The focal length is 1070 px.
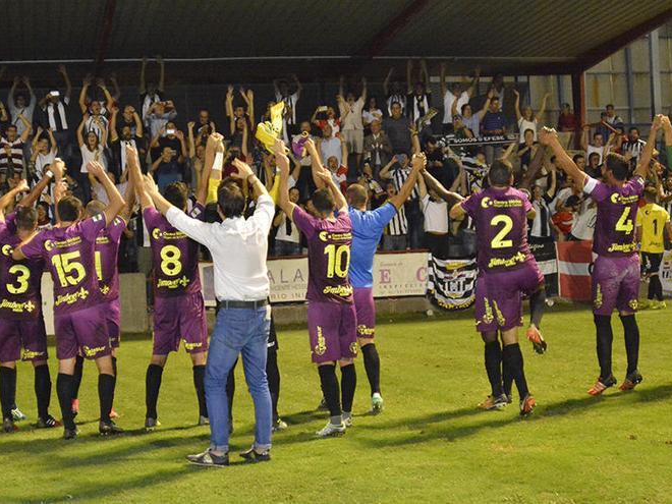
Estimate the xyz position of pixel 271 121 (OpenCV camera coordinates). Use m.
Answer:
(-0.62, -1.25, 10.25)

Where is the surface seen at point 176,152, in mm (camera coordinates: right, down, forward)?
(-3640, -2280, 24421)

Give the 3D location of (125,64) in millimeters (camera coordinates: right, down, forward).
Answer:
(-5301, -4725, 26913)

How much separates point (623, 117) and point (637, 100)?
30.9 inches

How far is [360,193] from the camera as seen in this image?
12017 mm

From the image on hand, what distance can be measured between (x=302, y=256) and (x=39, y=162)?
6.59 m

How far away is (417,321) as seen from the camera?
2136 centimetres

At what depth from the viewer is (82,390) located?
14.1 m

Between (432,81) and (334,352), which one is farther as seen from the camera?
(432,81)

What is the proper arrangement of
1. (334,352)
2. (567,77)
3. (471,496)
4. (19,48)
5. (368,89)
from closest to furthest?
(471,496) < (334,352) < (19,48) < (368,89) < (567,77)

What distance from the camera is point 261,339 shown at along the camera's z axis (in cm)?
959

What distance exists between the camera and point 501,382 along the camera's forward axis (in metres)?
12.2

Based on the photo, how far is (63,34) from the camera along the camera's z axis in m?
24.3

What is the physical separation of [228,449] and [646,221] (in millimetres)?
14586

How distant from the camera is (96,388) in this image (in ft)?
46.9

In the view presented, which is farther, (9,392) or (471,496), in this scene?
(9,392)

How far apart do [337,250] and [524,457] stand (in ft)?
9.27

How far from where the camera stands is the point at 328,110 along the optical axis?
2598cm

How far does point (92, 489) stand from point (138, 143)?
16.7 metres

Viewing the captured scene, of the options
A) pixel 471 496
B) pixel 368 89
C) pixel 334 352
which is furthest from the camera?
pixel 368 89

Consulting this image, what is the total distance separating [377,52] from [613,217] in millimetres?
15740

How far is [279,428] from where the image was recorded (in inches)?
445

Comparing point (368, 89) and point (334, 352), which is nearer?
point (334, 352)
